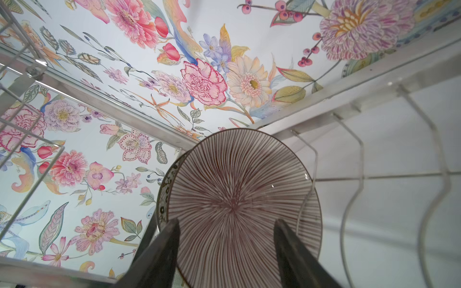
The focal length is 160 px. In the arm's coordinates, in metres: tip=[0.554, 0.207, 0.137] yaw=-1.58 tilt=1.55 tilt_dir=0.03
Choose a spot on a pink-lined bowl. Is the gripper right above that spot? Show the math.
Pink-lined bowl: at (237, 204)
Going straight down, the gripper lands at: (352, 280)
Offset right in the picture ≈ -0.027 m
Offset up in the picture ≈ 0.048 m
Picture right, in the arm's axes = (cos(yaw), sin(yaw)) = (cos(-1.58), sin(-1.58)) = (-0.009, -1.000)
Picture up, in the arm's axes = (-sin(yaw), cos(yaw)) = (1.000, -0.009)
Move = offset right × picture right + offset up × picture up = -0.027 × (-0.009, -1.000) + 0.048 × (1.000, -0.009) = (0.048, 0.027) m
Target = tip + move = (0.554, 0.207) + (0.048, 0.027) = (0.602, 0.234) m
Distance to move = √(0.048² + 0.027²) = 0.055 m
Lined up (within 0.02 m)? 0.055 ≥ 0.02, so no
